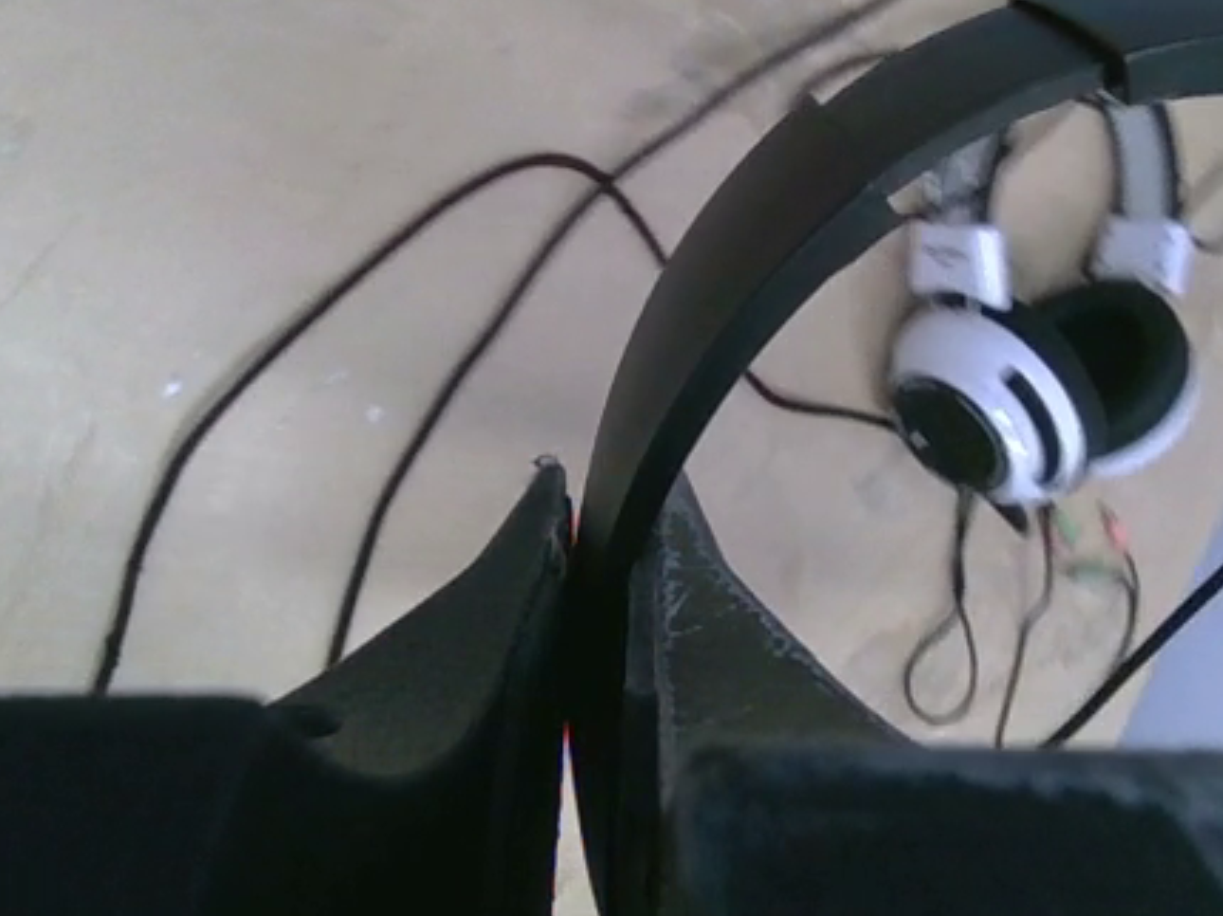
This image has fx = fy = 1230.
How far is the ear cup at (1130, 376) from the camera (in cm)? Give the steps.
Real size: about 8.8 cm
Opposite edges: (1092, 283), (1160, 449)
Size in pixels = sqrt((1160 - 1092)^2 + (449 - 283)^2) = 179 px
Distance from the camera = focal length * real size / size in pixels = 1230 * 8.8 / 179 = 60.5 cm
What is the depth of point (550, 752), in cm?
3.4
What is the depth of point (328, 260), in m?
0.413
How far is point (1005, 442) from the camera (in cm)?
52.1
